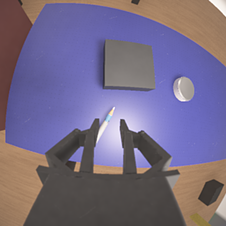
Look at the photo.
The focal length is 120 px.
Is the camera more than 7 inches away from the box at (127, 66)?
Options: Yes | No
Yes
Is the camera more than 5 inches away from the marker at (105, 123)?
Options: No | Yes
Yes
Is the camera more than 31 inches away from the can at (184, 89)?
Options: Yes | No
No
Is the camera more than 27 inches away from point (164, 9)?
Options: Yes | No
Yes
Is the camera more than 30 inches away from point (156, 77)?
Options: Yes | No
No
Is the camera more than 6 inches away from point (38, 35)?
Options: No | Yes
Yes
